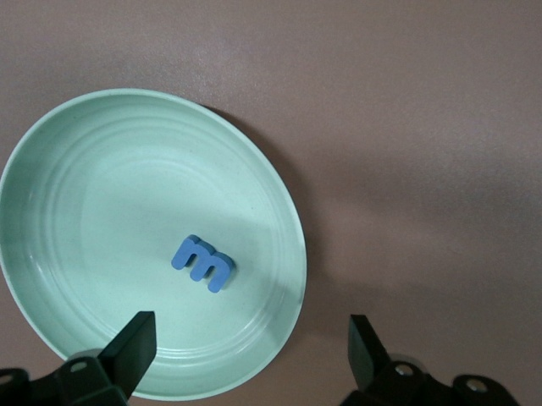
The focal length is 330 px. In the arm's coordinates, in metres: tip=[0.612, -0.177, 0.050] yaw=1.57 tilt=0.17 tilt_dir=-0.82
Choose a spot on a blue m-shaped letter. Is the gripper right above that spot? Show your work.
Blue m-shaped letter: at (203, 264)
Spot straight below the gripper: (266, 288)
Gap right in the picture ≈ -0.039 m
Gap up in the picture ≈ 0.017 m
Picture right, in the arm's axes = (cos(yaw), sin(yaw)) = (cos(1.57), sin(1.57)) = (0.001, 1.000)
Picture up, in the arm's axes = (-sin(yaw), cos(yaw)) = (-1.000, 0.001)
Move = gap right × picture right + gap up × picture up = -0.039 × (0.001, 1.000) + 0.017 × (-1.000, 0.001) = (-0.017, -0.039) m
Target = tip + move = (0.612, -0.177) + (-0.017, -0.039) = (0.595, -0.216) m
Length of the move = √((-0.017)² + (-0.039)²) = 0.043 m
Lined up (within 0.02 m)? 0.043 ≥ 0.02, so no
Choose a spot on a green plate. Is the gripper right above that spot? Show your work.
Green plate: at (102, 168)
Spot straight below the gripper: (266, 288)
Gap right in the picture ≈ -0.107 m
Gap up in the picture ≈ 0.078 m
Picture right, in the arm's axes = (cos(yaw), sin(yaw)) = (cos(1.57), sin(1.57)) = (0.001, 1.000)
Picture up, in the arm's axes = (-sin(yaw), cos(yaw)) = (-1.000, 0.001)
Move = gap right × picture right + gap up × picture up = -0.107 × (0.001, 1.000) + 0.078 × (-1.000, 0.001) = (-0.078, -0.107) m
Target = tip + move = (0.612, -0.177) + (-0.078, -0.107) = (0.534, -0.284) m
Length of the move = √((-0.078)² + (-0.107)²) = 0.132 m
Lined up (within 0.02 m)? 0.132 ≥ 0.02, so no
